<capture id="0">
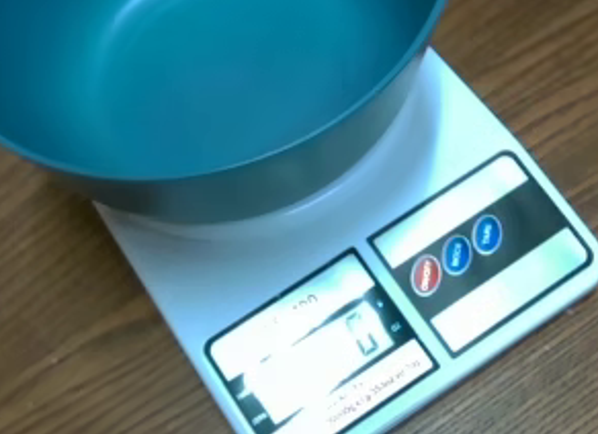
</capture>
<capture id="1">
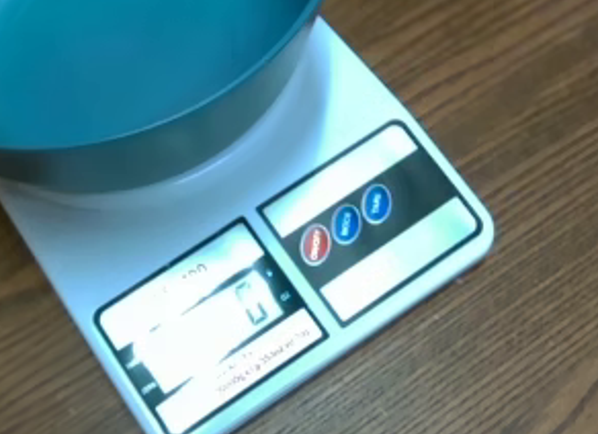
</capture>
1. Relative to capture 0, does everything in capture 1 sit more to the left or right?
left
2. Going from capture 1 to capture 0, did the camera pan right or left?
left
